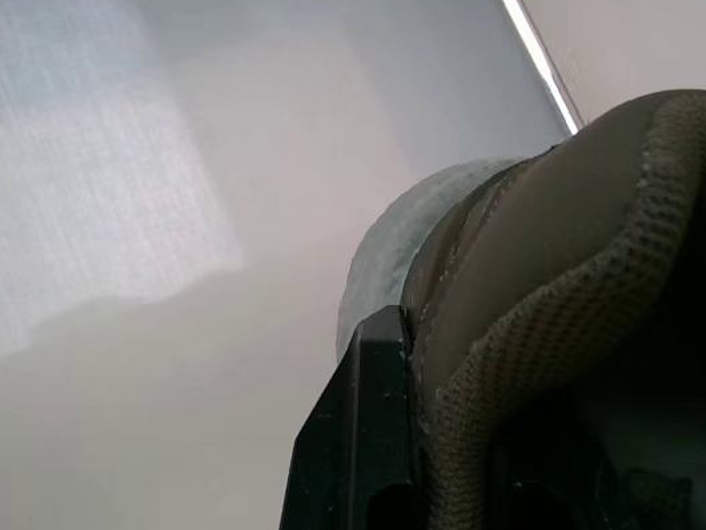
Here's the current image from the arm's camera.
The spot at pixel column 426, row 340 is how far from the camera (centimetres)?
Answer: 6.8 centimetres
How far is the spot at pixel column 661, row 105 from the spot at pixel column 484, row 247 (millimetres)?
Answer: 26 millimetres
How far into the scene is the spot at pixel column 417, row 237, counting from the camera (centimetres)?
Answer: 11.1 centimetres
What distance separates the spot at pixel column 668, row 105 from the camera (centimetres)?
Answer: 6.0 centimetres
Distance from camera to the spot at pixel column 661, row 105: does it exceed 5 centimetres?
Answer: Yes
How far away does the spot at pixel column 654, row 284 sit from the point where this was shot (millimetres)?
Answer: 53 millimetres
